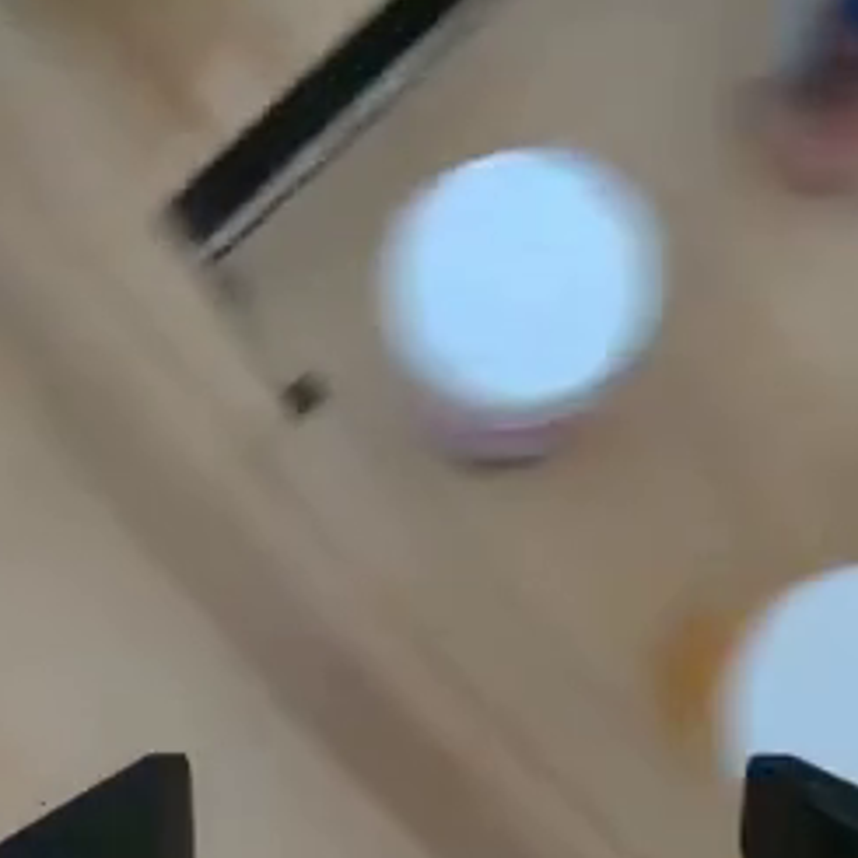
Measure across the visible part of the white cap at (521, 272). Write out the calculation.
Real span ≈ 3.9 cm
Opposite edges: (521, 152), (521, 411)
Apparent span = 411 − 152 = 259 px
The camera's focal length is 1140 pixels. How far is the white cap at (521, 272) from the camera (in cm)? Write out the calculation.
Distance from the camera = focal length × real span / apparent span = 1140 × 3.9 / 259 = 17.2 cm
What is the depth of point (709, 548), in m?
0.24
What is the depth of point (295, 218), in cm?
24.7
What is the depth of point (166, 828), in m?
0.09
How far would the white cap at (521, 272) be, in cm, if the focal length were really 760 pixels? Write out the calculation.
Distance from the camera = focal length × real span / apparent span = 760 × 3.9 / 259 = 11.4 cm
